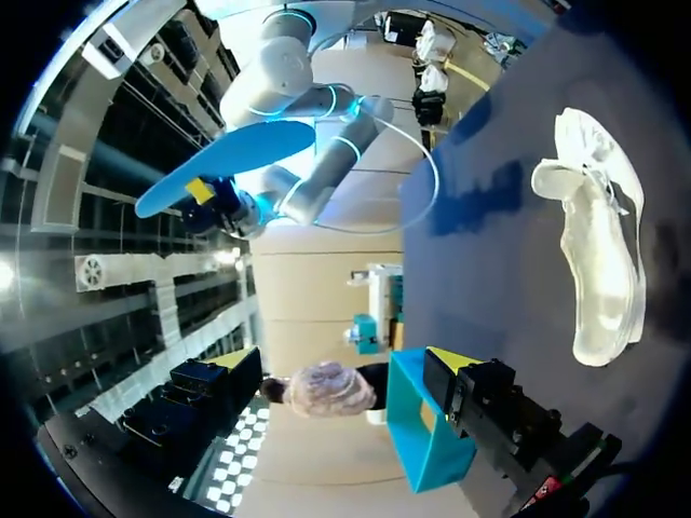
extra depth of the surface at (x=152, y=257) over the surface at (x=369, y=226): 0.98 metres
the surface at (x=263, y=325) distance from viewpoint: 2.37 metres
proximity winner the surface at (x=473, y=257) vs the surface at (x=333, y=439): The surface at (x=473, y=257)
